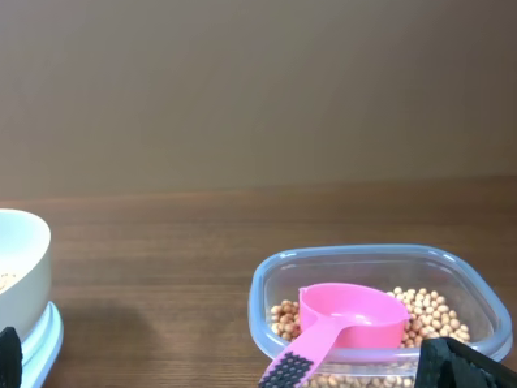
(1) which way to nudge the arm for the pink plastic scoop, left or right
Solution: right
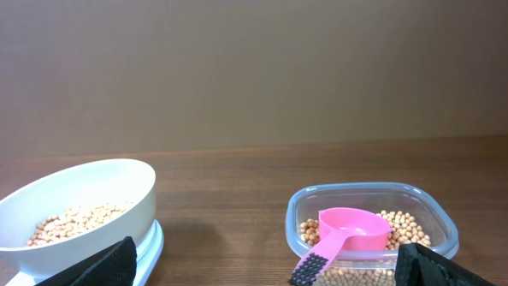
(2) which way to nudge the arm for the scale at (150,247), left or right
Solution: left
